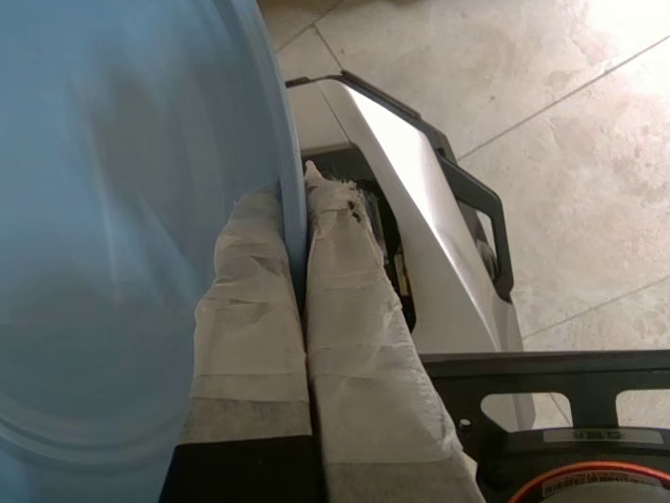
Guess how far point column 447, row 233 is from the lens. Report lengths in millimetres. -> roughly 859 millimetres
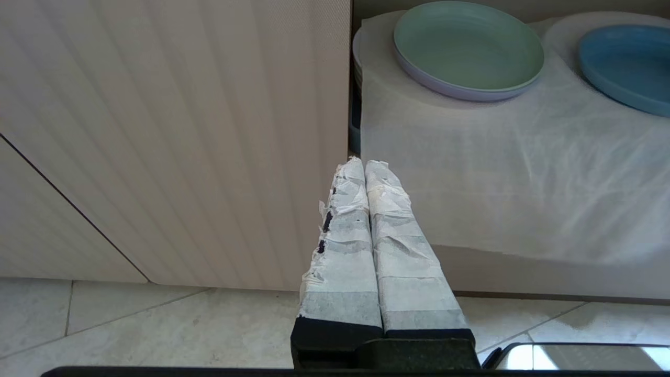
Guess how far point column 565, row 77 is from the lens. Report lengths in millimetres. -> roughly 441 millimetres
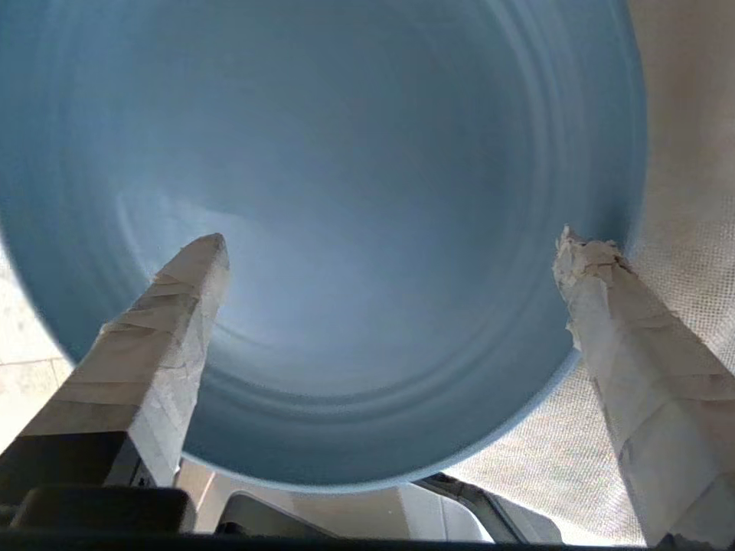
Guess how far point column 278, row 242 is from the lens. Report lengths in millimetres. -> roughly 160 millimetres
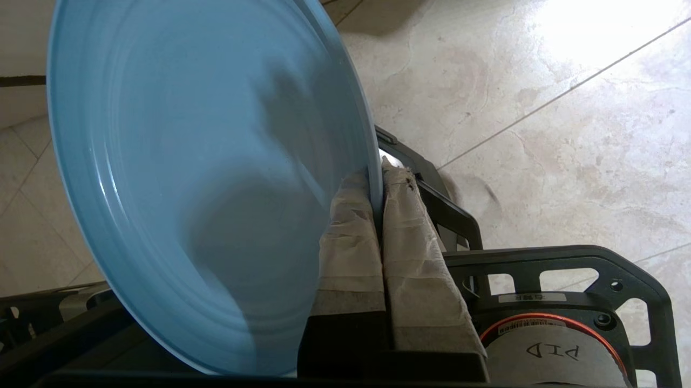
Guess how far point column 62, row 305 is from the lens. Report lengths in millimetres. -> roughly 412 millimetres
